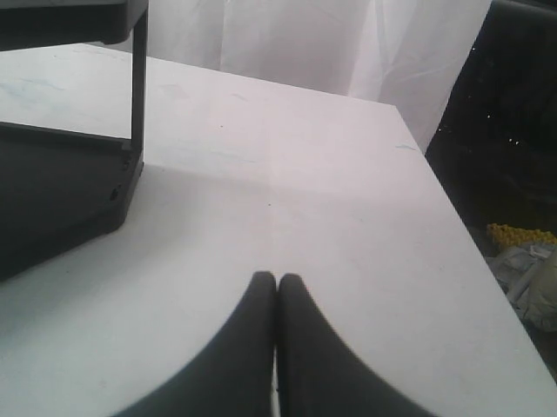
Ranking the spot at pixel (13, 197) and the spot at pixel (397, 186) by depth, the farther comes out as the spot at pixel (397, 186).
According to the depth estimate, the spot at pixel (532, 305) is 1.17 m from the camera.
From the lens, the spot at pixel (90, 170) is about 0.39 m away.
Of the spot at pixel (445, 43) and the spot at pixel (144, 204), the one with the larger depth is the spot at pixel (445, 43).
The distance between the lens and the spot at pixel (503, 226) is 1.44 m.
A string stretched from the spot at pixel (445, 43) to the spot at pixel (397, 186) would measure 0.38 m.
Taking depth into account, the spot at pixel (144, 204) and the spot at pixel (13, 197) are 0.10 m apart.
